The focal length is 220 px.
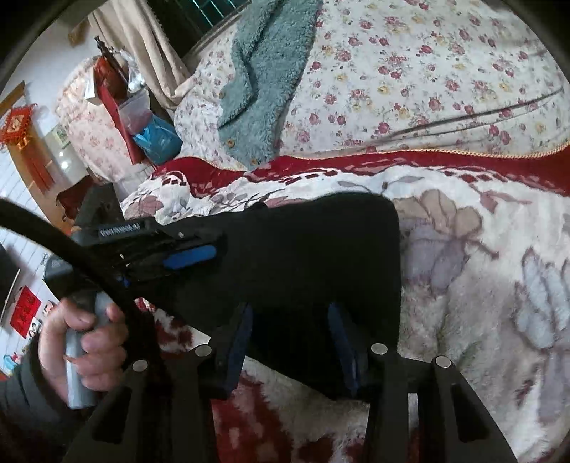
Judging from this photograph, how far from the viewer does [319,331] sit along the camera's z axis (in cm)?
12.7

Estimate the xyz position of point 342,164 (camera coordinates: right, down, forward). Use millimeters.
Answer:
(96, -153, 353)

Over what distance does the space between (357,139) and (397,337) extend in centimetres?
39.8

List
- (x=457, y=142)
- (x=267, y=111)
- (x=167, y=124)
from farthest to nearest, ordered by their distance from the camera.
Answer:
(x=167, y=124) > (x=267, y=111) > (x=457, y=142)

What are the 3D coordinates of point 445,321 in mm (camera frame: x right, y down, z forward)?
(97, 42, 104)

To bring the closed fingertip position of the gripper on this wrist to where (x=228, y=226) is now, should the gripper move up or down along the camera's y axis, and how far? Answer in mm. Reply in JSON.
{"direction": "up", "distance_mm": 66}

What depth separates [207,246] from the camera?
0.22 metres

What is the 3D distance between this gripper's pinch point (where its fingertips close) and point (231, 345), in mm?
54

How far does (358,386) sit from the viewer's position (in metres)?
0.06

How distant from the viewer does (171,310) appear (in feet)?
0.69

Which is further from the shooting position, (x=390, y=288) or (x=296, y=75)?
(x=296, y=75)

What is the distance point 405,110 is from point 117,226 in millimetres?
451

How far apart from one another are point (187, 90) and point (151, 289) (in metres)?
0.95

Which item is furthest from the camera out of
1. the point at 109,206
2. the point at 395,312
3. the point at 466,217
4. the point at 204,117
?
the point at 204,117

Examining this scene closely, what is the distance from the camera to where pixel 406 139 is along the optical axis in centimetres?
32.3

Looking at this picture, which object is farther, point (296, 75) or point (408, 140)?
point (296, 75)

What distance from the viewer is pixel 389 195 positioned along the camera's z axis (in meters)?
0.21

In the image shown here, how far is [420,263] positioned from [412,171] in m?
0.16

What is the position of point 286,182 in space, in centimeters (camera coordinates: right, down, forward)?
(-0.1, -12.0, 36.3)

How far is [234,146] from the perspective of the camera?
578mm

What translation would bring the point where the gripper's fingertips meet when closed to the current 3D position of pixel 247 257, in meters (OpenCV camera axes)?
(-0.036, -0.032, 0.064)

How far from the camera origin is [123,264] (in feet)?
0.53

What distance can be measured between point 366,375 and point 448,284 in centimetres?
9.8

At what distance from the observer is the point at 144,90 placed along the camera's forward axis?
2.281ft

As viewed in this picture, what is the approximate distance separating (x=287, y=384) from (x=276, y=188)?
0.981 ft

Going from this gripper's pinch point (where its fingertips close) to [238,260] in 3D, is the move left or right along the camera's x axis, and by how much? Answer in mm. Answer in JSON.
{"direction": "left", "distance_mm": 46}

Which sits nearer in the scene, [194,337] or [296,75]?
[194,337]
